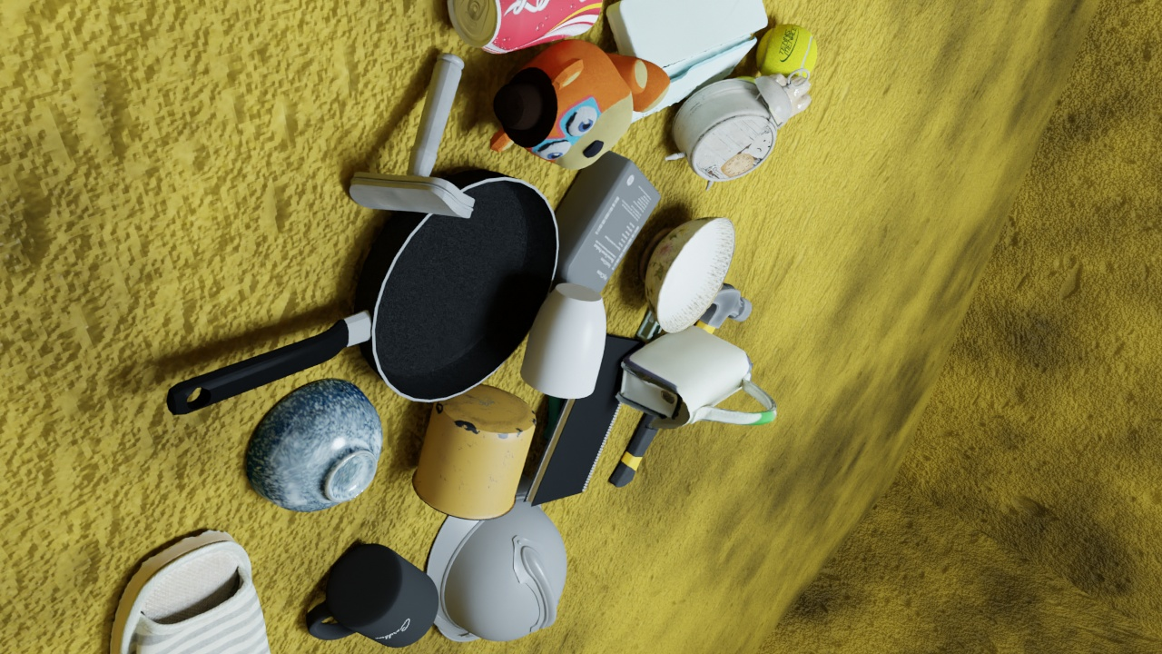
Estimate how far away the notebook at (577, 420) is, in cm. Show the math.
Endpoints: (621, 336), (548, 502)
Actual span ~ 21.3 cm
Span in the image = sqrt((621 - 548)**2 + (502 - 336)**2) = 181 px
Focal length ~ 830 px
Distance = focal length * actual span / span in the image = 830 * 21.3 / 181 = 97.7 cm
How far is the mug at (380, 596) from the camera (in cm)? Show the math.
Endpoints: (306, 615), (436, 615)
Actual span ~ 12.5 cm
Span in the image = 436 - 306 = 130 px
Distance = focal length * actual span / span in the image = 830 * 12.5 / 130 = 79.8 cm
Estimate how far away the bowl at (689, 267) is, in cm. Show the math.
Endpoints: (710, 217), (667, 332)
Actual span ~ 14.2 cm
Span in the image = sqrt((710 - 667)**2 + (332 - 217)**2) = 123 px
Distance = focal length * actual span / span in the image = 830 * 14.2 / 123 = 95.8 cm
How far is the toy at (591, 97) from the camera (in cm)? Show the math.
Endpoints: (494, 96), (665, 95)
Actual span ~ 13.6 cm
Span in the image = sqrt((665 - 494)**2 + (96 - 95)**2) = 171 px
Distance = focal length * actual span / span in the image = 830 * 13.6 / 171 = 66.0 cm
